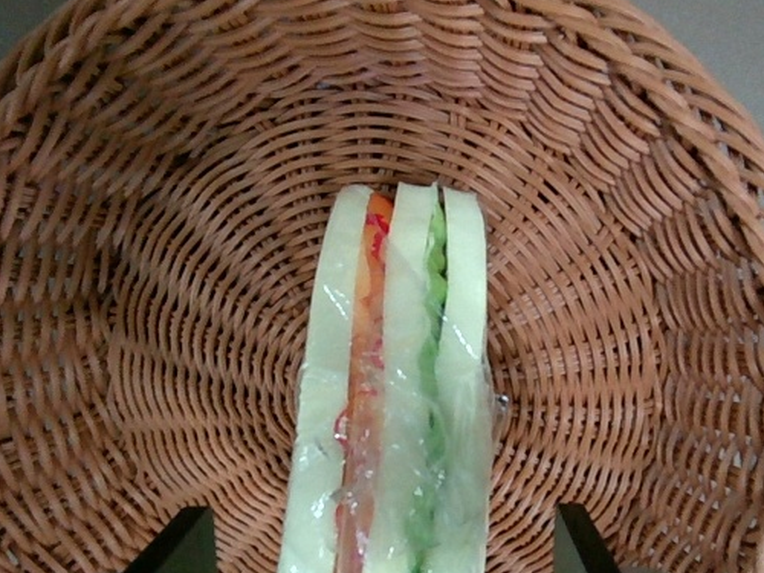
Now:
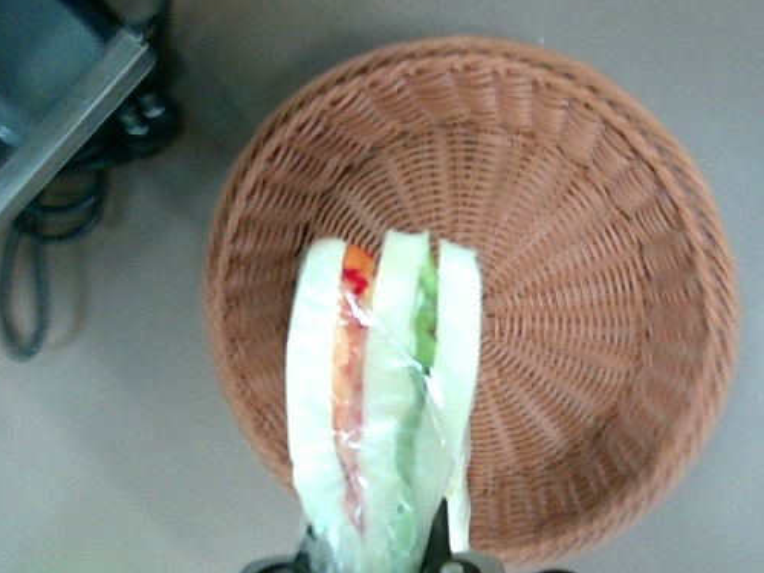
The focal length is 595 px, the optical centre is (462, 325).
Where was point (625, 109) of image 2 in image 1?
[646, 44]
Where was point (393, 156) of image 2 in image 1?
[254, 138]
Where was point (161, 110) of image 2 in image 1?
out of view
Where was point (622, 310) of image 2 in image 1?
[625, 382]
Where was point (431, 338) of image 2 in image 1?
moved
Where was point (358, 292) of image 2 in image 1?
moved
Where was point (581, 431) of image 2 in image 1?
hidden
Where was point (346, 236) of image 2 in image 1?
[181, 268]
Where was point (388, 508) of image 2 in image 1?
moved
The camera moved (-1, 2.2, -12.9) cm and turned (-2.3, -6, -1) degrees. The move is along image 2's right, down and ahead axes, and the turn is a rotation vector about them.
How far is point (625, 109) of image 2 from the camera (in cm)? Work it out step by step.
Match in image 1: (646, 44)
Lens distortion: small
With the camera's turn undone = (646, 44) rotated by (2.3, 6, 1) degrees = (727, 6)
Disparity in y = 6 − 109 = -103 px
Pixels from centre = 6 − 325 = -319 px
Depth = (focal length × move down − pixels from centre × move ahead) / disparity = (595 × 2.2 − (-319) × (-12.9)) / (-103) = (1309 − 4115.1) / (-103) = -2806.1 / (-103) = 27.2 cm
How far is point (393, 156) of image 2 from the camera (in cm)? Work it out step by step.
Match in image 1: (254, 138)
Lens distortion: small
With the camera's turn undone = (254, 138) rotated by (2.3, 6, 1) degrees = (323, 114)
Disparity in x = 323 − 393 = -70 px
Pixels from centre = 323 − 462 = -139 px
Depth = (focal length × move right − pixels from centre × move ahead) / disparity = (595 × (-1) − (-139) × (-12.9)) / (-70) = (-595 − 1793.1) / (-70) = -2388.1 / (-70) = 34.1 cm
